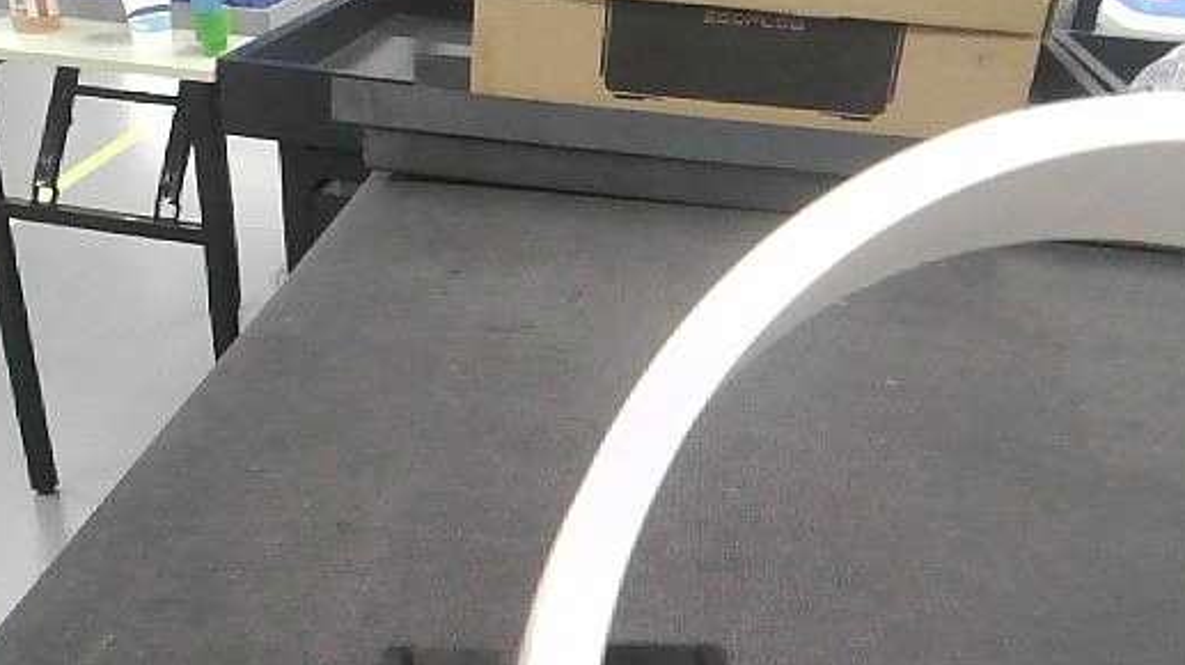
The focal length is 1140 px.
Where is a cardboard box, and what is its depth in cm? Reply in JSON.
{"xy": [661, 58], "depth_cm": 96.5}
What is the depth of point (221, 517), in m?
0.584
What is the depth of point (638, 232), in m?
0.940
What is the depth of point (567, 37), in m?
0.967
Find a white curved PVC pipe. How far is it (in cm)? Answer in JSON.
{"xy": [1140, 168], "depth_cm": 12.1}
